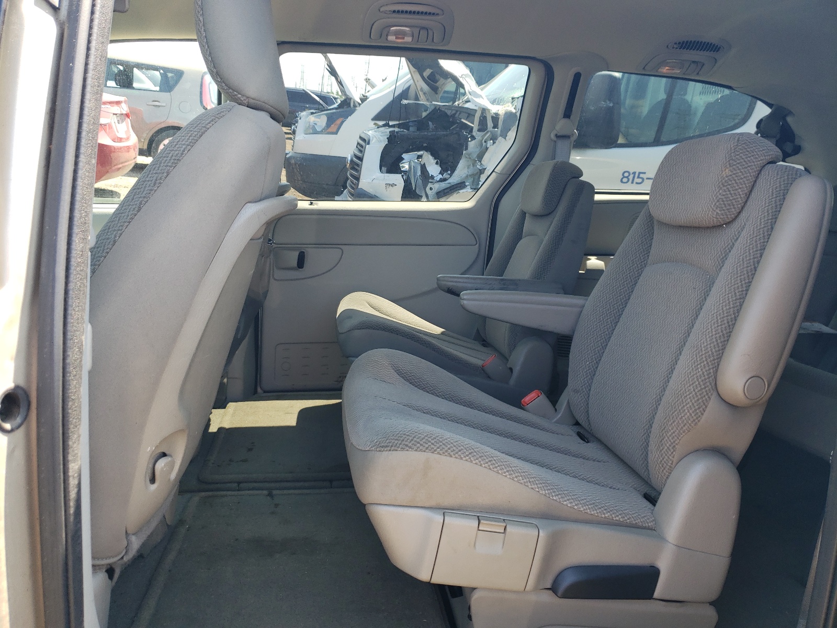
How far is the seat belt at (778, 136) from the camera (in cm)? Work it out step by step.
Edges: (763, 116), (799, 152)
Physical size ~ 18.3 cm
Apparent size = sqrt((799 - 763)**2 + (152 - 116)**2) = 51 px
Focal length ~ 630 px
Distance = focal length * physical size / apparent size = 630 * 18.3 / 51 = 226.1 cm
